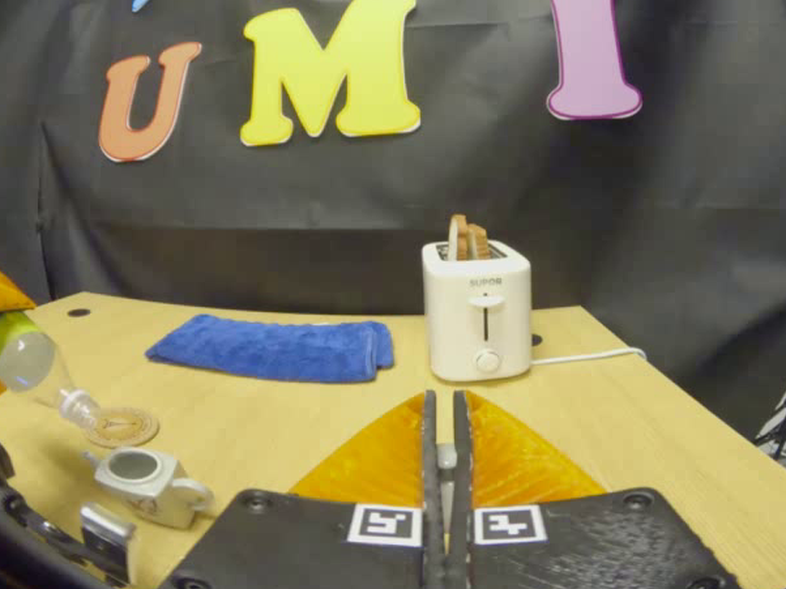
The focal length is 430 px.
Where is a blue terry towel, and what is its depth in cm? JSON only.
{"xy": [263, 350], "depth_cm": 58.4}
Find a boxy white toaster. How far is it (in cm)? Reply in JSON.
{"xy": [477, 291], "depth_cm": 49.2}
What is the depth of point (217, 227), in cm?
80.0
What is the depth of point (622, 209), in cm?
69.0
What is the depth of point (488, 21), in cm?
66.7
